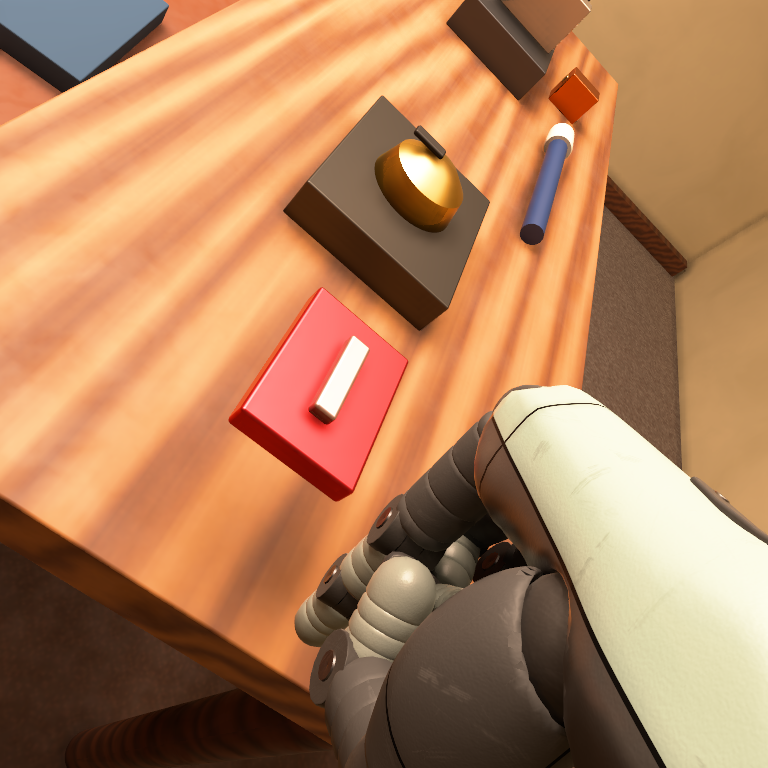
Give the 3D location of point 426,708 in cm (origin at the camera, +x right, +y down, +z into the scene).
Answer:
(0.6, 4.9, 9.7)

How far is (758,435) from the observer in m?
2.315

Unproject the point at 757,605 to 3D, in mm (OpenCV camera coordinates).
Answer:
(42, 25, 72)

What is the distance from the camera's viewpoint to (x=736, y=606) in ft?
0.238

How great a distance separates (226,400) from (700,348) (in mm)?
2957

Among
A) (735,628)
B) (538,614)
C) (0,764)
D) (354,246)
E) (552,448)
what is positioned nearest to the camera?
(735,628)

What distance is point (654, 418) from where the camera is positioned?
255.2 cm

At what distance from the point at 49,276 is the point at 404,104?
0.453 metres

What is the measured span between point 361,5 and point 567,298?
0.398m

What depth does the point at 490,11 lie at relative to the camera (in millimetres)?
821

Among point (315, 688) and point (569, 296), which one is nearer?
point (315, 688)

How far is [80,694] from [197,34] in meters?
0.915

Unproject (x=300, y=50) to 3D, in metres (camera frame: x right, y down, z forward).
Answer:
(-0.077, -0.307, 0.591)

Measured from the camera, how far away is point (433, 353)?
509mm

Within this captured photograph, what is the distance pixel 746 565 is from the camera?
0.260 feet

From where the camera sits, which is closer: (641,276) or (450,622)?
(450,622)

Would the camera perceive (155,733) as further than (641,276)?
No

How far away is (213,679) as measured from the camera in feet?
3.540

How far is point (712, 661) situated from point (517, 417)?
0.213 ft

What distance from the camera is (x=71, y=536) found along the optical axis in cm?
28.6

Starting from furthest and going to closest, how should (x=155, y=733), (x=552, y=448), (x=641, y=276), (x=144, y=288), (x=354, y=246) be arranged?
(x=641, y=276) > (x=155, y=733) > (x=354, y=246) > (x=144, y=288) > (x=552, y=448)

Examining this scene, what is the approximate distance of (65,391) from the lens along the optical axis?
1.030 ft

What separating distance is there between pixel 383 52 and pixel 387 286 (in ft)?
1.146
